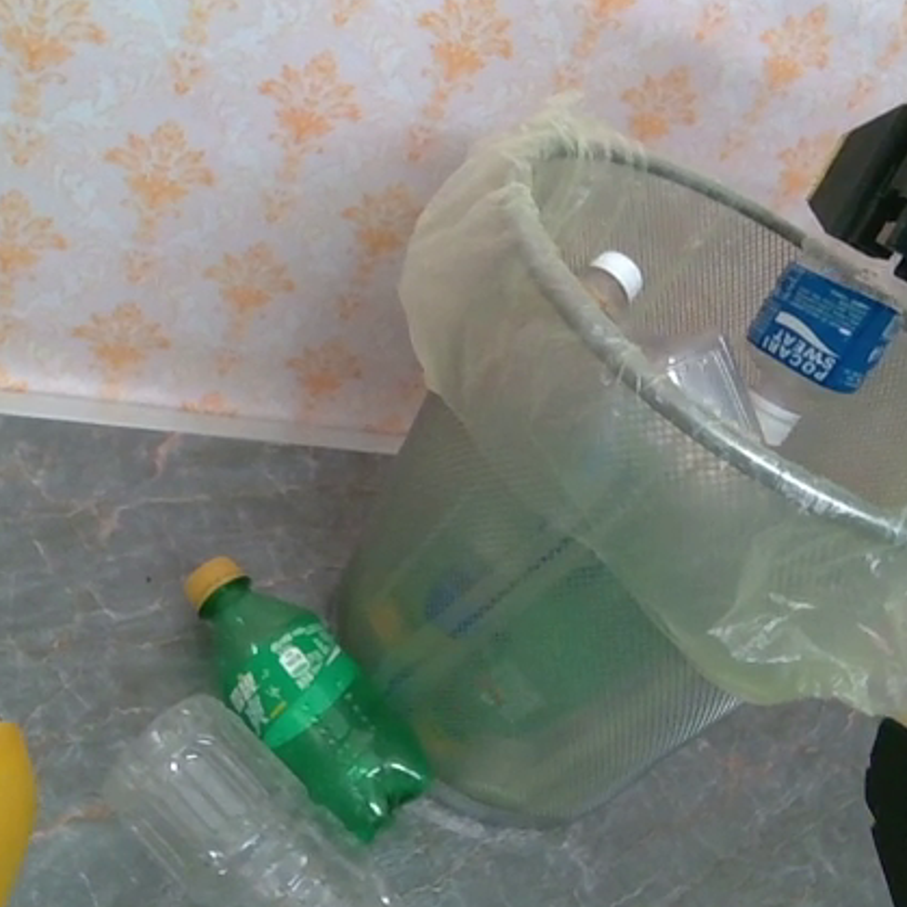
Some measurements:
> Reading the picture upward from its lower edge, which comes last, the white cap at pixel column 613, row 263 or the yellow cap at pixel column 215, row 574?
The white cap.
> To make space for a caption beside the white cap at pixel column 613, row 263, away from the green bottle at pixel column 286, row 678, should the image be padded on the right or left edge?
Right.
> Sweeping the green bottle at pixel column 286, row 678 closer to the white cap at pixel column 613, row 263: fingers go on which side of the green bottle at pixel column 286, row 678, right or left, in the camera view?
Left.
> Would a small pan to the left move the yellow cap at pixel column 215, row 574 closer to the edge of the picture?
No.
